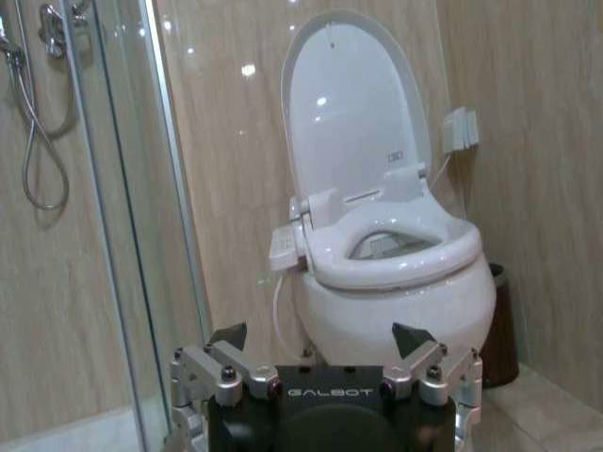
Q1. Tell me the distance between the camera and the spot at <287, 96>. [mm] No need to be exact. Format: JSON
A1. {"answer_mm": 886}

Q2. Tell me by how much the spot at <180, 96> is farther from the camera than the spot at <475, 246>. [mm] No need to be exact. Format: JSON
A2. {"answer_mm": 616}

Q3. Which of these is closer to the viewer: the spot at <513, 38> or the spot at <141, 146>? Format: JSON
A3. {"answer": "spot at <513, 38>"}

